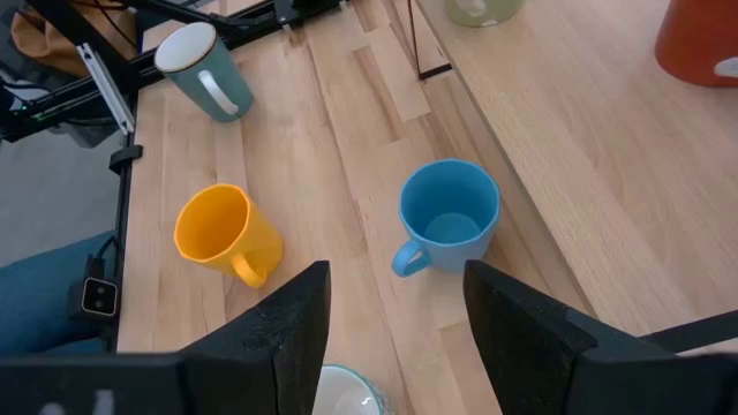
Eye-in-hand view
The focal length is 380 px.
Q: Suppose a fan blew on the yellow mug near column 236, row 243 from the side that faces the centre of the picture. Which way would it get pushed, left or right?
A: left
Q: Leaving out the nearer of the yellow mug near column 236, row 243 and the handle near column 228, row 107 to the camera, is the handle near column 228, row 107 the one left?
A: yes
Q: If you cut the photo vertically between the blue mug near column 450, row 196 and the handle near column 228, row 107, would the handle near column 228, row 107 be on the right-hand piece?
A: no
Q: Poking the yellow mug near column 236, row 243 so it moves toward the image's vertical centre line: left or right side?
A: left
